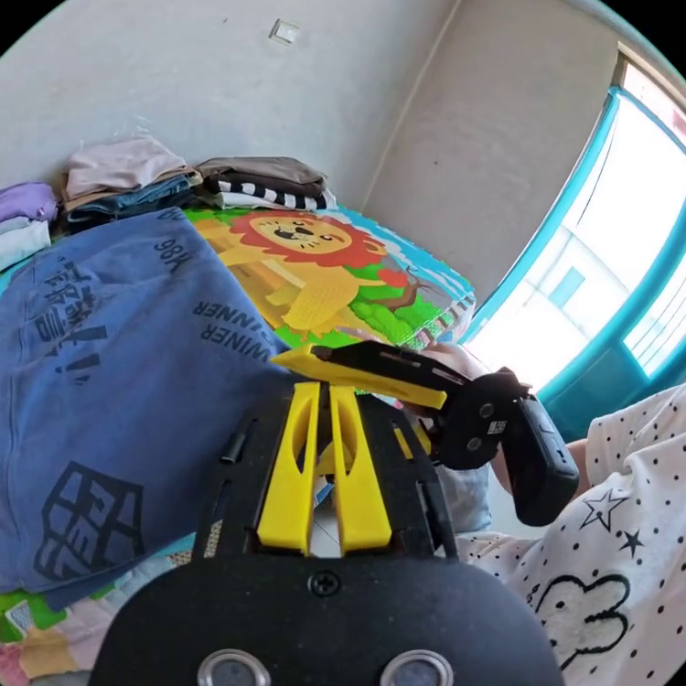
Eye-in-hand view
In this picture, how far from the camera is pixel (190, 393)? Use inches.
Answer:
7.0in
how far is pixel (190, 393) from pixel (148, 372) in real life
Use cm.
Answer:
4.9cm
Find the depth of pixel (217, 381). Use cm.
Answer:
19.0cm
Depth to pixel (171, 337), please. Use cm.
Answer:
21.4cm
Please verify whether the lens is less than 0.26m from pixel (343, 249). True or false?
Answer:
false
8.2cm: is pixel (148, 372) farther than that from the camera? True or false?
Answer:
true
